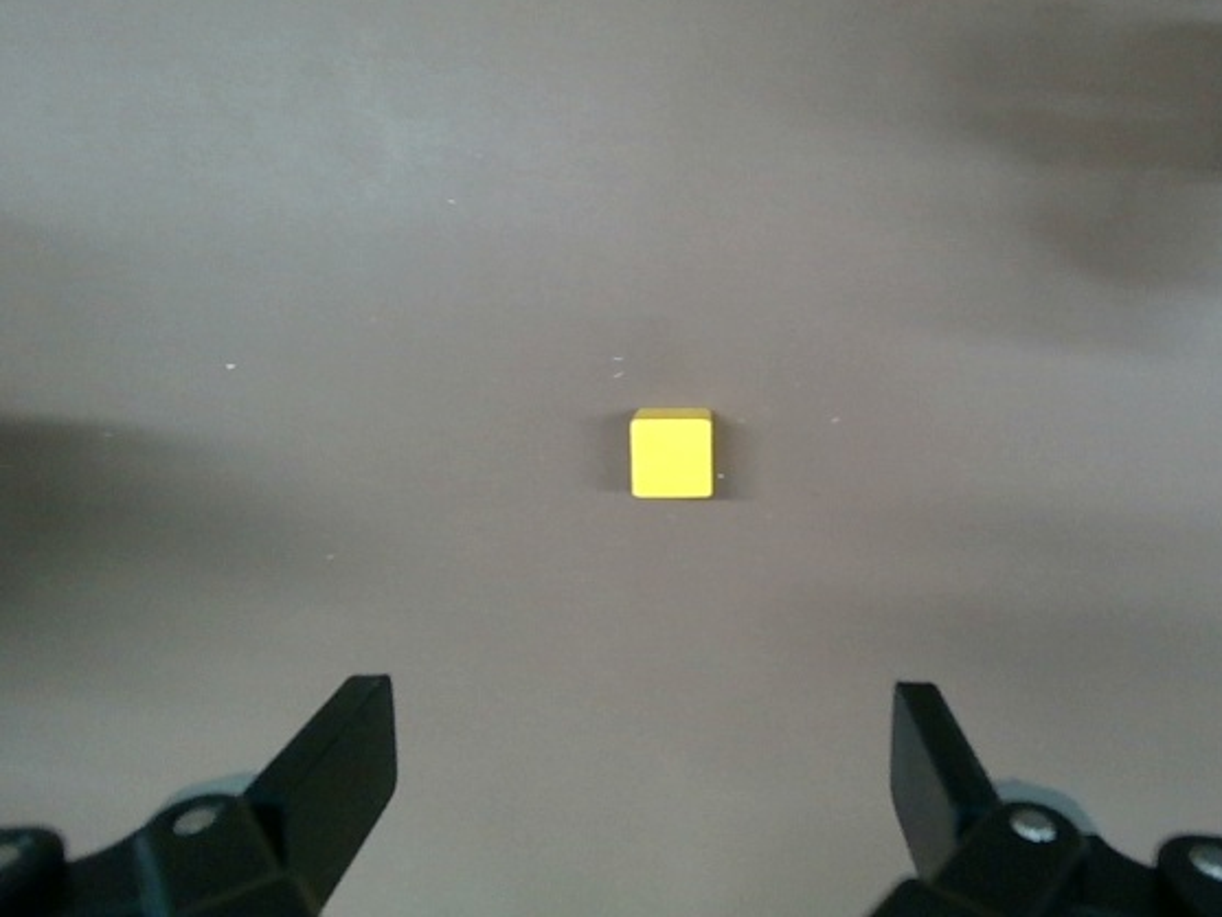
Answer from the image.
Tell me how far into the scene the block sits, measured from the camera. No need to be exact. Don't use digits. Five hundred thirty millimetres
Before I do anything, I need to know how wide the block is. No need to be exact. Don't use digits. Fifty-two millimetres
